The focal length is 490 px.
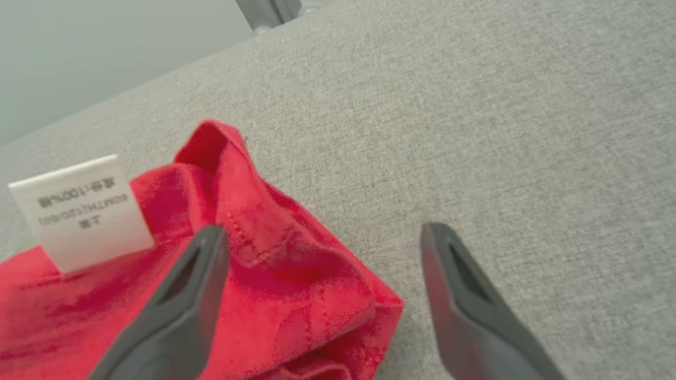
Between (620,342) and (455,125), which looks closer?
(620,342)

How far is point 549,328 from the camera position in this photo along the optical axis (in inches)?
5.55

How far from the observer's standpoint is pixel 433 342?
5.87 inches

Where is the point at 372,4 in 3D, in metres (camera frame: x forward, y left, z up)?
(0.315, -0.022, 0.119)

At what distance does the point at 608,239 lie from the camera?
15.2 cm

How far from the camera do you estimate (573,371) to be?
13.2 centimetres

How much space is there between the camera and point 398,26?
0.909 feet

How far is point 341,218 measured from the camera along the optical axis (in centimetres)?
19.1

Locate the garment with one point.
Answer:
[226, 340]

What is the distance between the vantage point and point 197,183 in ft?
0.429

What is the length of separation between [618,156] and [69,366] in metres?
0.191

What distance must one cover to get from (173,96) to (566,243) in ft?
0.859

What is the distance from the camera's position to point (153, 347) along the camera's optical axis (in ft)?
0.245

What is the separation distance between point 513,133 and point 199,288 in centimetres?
14.5

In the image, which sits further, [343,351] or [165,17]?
[165,17]

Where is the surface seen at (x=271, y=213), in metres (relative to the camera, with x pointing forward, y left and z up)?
(0.112, 0.016, -0.005)

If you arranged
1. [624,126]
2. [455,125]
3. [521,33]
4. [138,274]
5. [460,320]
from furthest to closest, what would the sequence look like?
[521,33] → [455,125] → [624,126] → [138,274] → [460,320]

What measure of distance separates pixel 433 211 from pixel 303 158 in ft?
0.231
